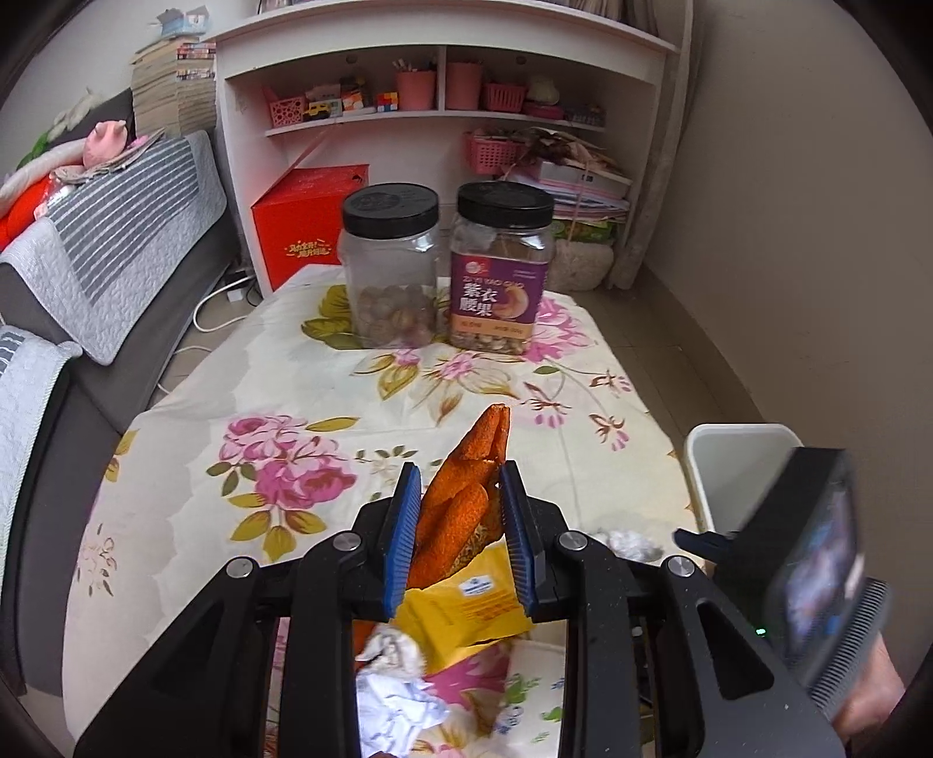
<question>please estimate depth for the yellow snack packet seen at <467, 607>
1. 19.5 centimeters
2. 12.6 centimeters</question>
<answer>1.</answer>
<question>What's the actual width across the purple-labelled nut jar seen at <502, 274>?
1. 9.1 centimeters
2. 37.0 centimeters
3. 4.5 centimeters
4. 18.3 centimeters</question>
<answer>1.</answer>
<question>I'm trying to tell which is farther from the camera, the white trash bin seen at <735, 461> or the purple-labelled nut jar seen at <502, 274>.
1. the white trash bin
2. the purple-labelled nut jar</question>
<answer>1.</answer>
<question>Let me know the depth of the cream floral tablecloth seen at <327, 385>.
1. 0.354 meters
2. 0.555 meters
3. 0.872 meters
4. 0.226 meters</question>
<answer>1.</answer>
